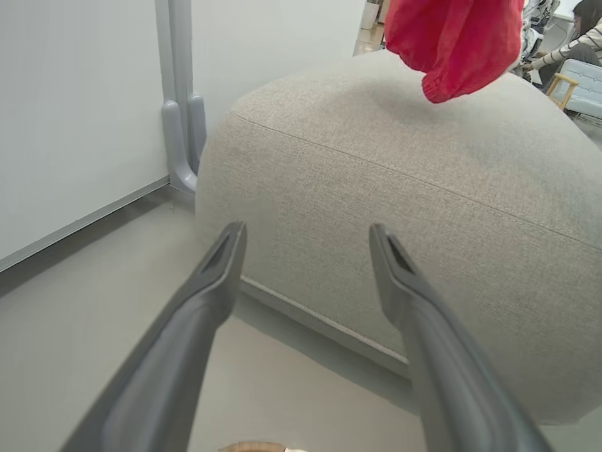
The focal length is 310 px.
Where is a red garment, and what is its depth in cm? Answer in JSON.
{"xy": [455, 43], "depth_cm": 29.6}
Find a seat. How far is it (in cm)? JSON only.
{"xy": [429, 188], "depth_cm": 29.3}
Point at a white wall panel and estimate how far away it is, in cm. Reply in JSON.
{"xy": [22, 125], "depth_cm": 38.5}
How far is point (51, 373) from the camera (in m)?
0.389
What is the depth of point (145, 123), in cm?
55.9
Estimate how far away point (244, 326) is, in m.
0.498
